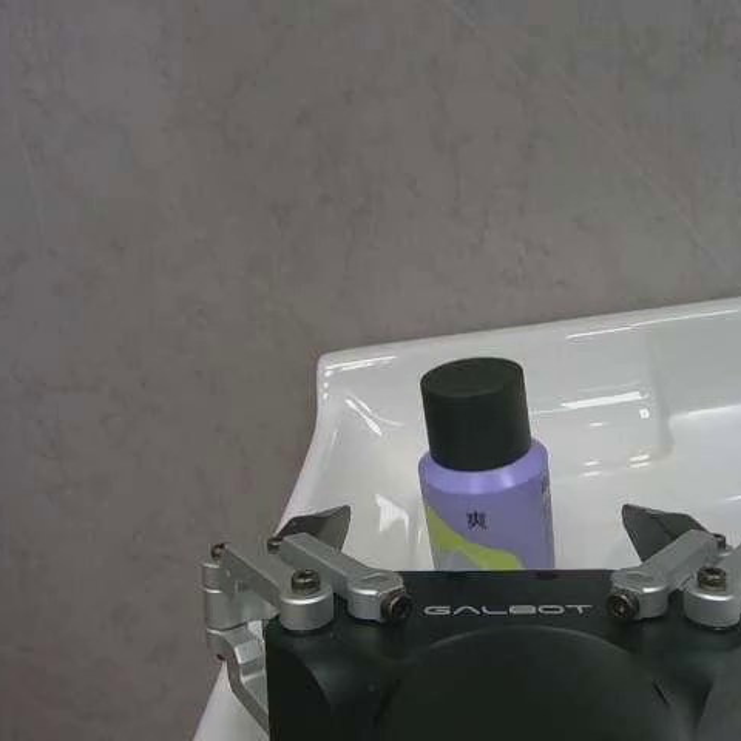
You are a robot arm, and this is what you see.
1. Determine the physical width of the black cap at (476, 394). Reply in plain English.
Edge to edge, the black cap at (476, 394) spans 3.1 centimeters.
